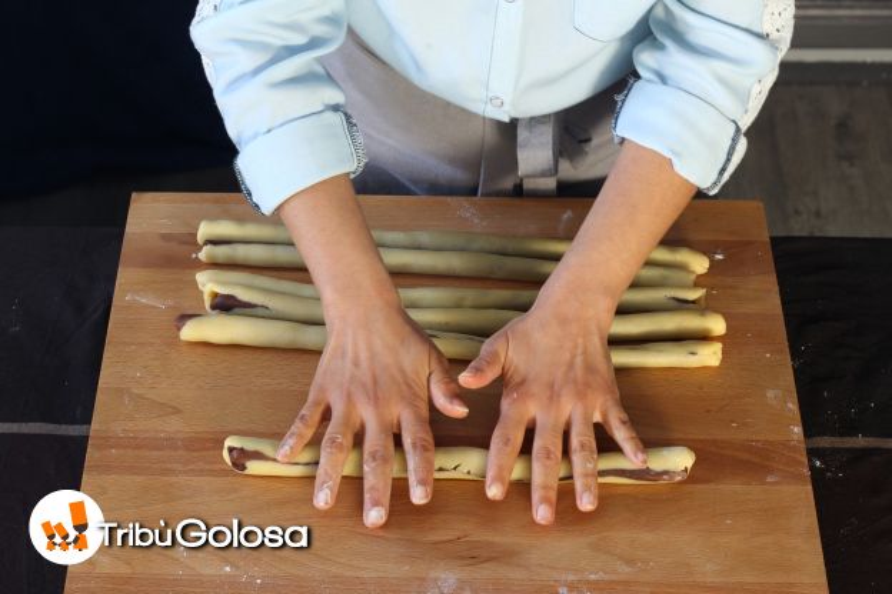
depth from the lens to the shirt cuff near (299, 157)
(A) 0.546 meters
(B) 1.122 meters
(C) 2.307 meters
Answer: (B)
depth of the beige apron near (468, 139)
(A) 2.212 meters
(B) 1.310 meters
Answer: (B)
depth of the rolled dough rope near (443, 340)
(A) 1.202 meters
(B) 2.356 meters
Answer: (A)
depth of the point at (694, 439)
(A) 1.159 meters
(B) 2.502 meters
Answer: (A)
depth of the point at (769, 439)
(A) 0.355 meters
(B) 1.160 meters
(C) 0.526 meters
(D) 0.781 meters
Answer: (B)
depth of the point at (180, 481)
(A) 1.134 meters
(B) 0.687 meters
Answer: (A)
